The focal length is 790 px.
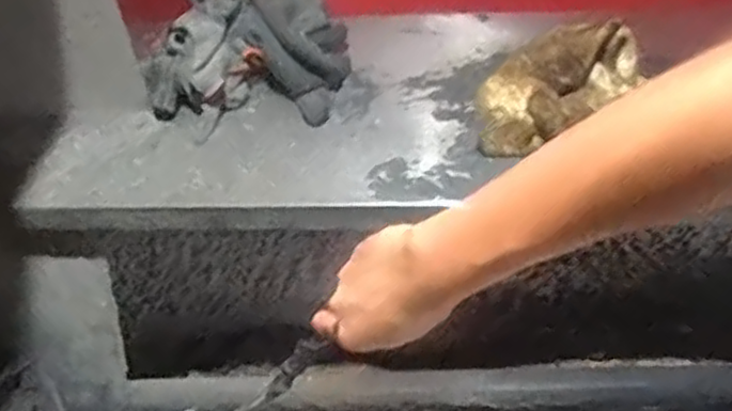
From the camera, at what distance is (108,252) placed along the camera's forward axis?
948 mm

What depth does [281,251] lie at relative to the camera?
0.921 metres

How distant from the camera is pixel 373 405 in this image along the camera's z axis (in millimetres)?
801

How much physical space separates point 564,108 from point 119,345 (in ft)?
1.693

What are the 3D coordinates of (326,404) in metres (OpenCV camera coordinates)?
(-0.040, 0.204, 0.806)

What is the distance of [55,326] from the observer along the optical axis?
33.00 inches

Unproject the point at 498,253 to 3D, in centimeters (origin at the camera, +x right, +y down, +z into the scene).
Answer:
(8.1, 2.9, 47.8)

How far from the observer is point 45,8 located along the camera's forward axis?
2.459 ft

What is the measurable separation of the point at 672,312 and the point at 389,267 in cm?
51.1

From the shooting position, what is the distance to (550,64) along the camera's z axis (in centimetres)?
73.5

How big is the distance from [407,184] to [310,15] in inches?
9.49

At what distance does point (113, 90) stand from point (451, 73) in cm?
34.6

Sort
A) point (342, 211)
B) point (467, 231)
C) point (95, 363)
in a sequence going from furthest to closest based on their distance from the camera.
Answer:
1. point (95, 363)
2. point (342, 211)
3. point (467, 231)

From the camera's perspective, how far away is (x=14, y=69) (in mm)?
798

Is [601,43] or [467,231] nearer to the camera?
[467,231]

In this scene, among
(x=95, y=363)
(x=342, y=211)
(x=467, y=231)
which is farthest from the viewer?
(x=95, y=363)

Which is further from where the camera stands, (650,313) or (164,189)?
(650,313)

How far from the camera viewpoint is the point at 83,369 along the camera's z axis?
33.23 inches

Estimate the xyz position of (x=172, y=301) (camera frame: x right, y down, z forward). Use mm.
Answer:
(-235, 118, 979)

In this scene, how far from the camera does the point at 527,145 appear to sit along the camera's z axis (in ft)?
2.393

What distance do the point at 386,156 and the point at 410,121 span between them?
0.201 ft

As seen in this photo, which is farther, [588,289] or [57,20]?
[588,289]

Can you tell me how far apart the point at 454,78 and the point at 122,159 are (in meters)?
0.351
